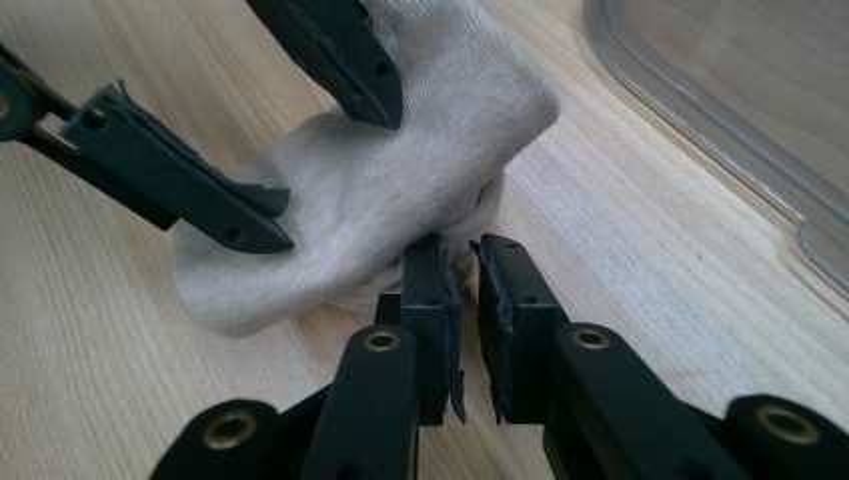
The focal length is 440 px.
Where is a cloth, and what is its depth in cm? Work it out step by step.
Position in the image: (387, 185)
Edge pixels: (254, 331), (506, 30)
Span in pixels = √((506 - 254)² + (331 - 30)²) = 393 px
Physical span ≈ 7.7 cm
Distance from the camera = focal length · physical span / span in pixels = 440 · 7.7 / 393 = 8.6 cm
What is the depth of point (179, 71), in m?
0.153
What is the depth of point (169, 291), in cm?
12.5
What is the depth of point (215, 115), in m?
0.145
